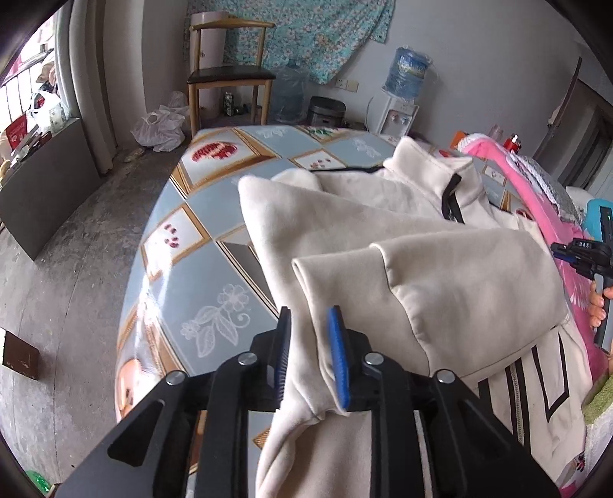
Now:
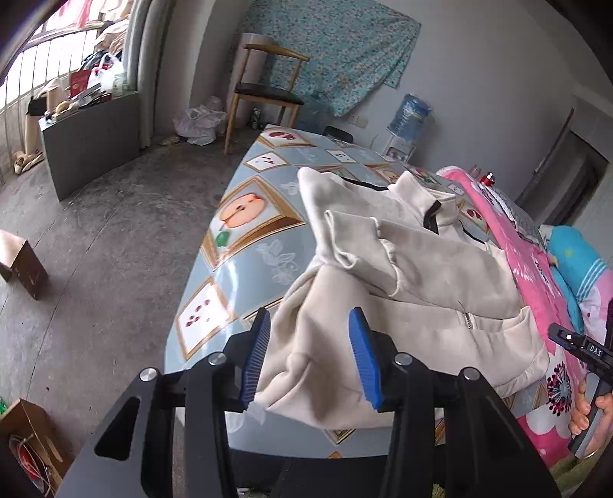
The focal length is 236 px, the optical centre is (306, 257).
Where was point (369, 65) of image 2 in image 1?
[348, 21]
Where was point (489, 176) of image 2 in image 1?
[514, 140]
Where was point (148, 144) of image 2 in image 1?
[110, 166]
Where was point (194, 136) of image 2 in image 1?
[159, 142]
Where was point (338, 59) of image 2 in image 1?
[311, 20]
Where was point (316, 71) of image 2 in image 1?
[288, 37]
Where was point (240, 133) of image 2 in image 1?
[214, 124]
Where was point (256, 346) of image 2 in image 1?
on the gripper
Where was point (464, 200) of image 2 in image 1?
[508, 192]
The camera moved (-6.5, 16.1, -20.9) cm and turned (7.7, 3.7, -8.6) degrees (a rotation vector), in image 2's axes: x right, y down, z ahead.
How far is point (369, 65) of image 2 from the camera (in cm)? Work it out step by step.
In image 1: (348, 21)
Lens distortion: too large to triangulate
Depth by eye ≈ 136.5 cm
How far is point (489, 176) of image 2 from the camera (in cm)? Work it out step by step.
In image 1: (514, 140)
Lens distortion: too large to triangulate
Depth by eye ≈ 97.6 cm
